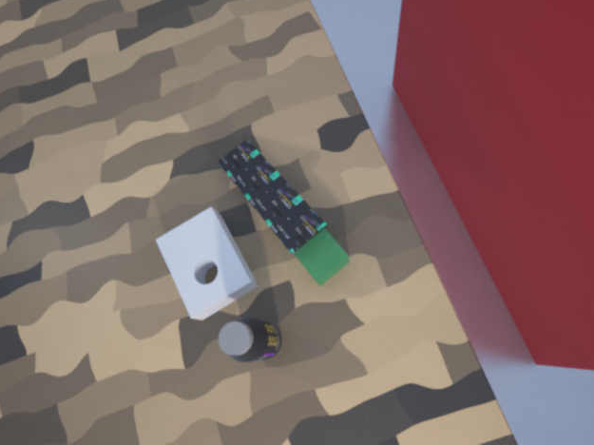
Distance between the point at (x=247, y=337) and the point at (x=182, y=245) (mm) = 180
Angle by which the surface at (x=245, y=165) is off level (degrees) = 14
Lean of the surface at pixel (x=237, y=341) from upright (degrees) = 90
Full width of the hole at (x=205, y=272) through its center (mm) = 30
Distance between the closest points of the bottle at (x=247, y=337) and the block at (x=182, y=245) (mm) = 39
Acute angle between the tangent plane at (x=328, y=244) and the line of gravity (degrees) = 90
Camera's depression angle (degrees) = 70
